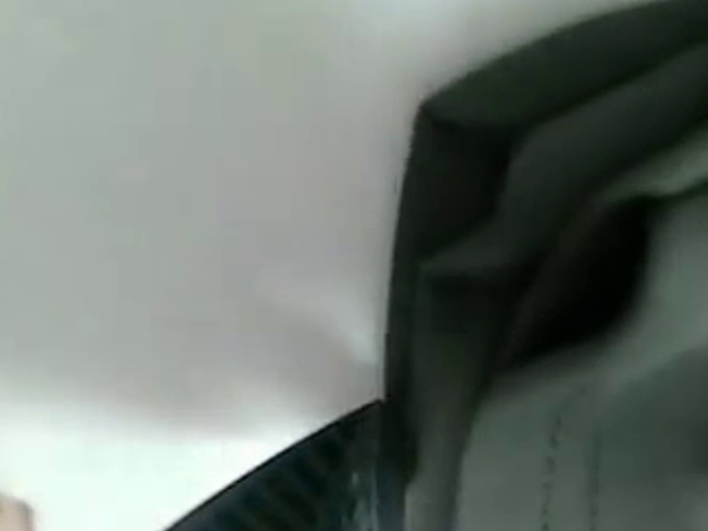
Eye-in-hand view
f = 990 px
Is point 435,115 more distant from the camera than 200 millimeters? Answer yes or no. No
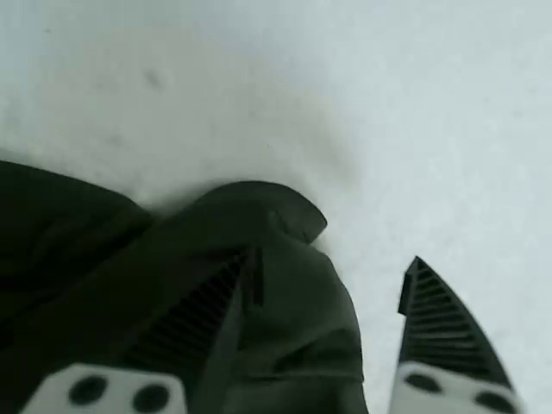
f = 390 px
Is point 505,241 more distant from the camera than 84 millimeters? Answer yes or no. Yes
